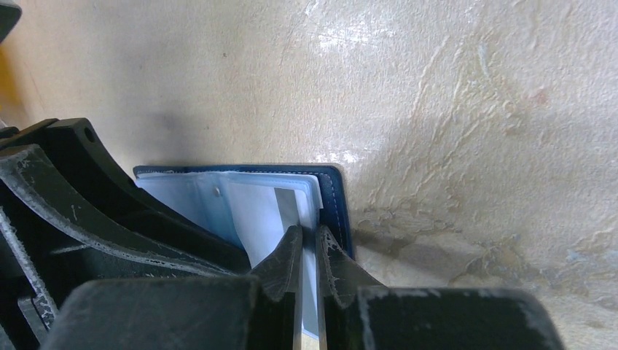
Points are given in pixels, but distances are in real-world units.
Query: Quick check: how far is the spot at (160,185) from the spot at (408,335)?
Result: About 214 mm
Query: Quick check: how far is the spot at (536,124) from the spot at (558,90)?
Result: About 11 mm
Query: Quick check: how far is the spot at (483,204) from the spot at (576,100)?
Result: About 41 mm
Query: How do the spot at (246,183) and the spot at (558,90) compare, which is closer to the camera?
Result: The spot at (558,90)
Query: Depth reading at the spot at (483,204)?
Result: About 111 mm
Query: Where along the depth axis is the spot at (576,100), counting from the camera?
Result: About 86 mm
